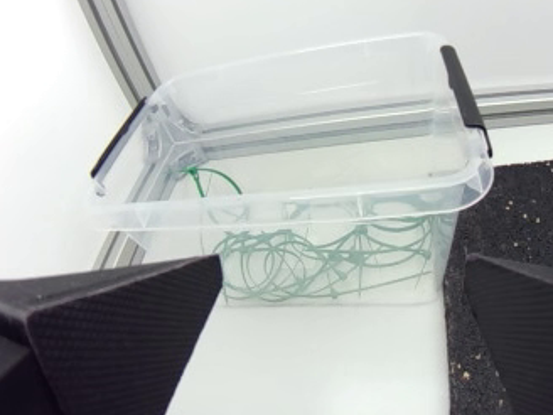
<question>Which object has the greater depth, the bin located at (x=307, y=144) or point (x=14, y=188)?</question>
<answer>The bin located at (x=307, y=144).</answer>
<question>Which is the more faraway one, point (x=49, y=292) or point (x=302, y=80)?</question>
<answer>Point (x=302, y=80).</answer>
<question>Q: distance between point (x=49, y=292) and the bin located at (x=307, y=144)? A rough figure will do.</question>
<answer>464 mm.</answer>
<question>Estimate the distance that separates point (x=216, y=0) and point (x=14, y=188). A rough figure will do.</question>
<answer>323 mm.</answer>
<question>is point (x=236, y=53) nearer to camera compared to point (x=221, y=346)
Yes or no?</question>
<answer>No.</answer>
